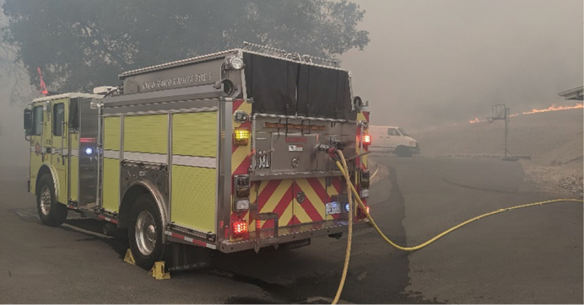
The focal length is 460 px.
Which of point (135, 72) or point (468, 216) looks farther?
point (468, 216)

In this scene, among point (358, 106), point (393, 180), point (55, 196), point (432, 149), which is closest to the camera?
point (358, 106)

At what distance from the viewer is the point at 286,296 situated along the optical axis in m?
5.65

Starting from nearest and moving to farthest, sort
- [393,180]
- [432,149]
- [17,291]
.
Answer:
[17,291] < [393,180] < [432,149]

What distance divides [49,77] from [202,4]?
7.83 metres

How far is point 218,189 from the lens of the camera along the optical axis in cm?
532

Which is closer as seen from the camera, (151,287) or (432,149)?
(151,287)

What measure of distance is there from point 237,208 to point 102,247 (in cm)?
381

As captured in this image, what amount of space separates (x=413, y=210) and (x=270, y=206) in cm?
695

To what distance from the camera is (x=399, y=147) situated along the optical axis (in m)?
34.2

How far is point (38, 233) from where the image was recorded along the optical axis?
28.7ft

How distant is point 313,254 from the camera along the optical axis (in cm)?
769

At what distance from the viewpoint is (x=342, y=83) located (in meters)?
6.98

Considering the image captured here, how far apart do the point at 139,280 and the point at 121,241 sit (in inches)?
107

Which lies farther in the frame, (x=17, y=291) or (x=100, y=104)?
(x=100, y=104)

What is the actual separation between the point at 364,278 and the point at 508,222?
470cm

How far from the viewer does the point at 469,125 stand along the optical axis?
68312mm

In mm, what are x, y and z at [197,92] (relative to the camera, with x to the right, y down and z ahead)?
(-1159, -736, 5637)

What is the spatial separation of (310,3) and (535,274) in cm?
1830

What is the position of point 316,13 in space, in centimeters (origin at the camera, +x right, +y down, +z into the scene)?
(129, -747, 2484)

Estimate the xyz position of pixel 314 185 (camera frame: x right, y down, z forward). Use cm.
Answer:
(31, 47, 648)

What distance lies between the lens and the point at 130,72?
7.35 meters

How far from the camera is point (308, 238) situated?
6.02 meters
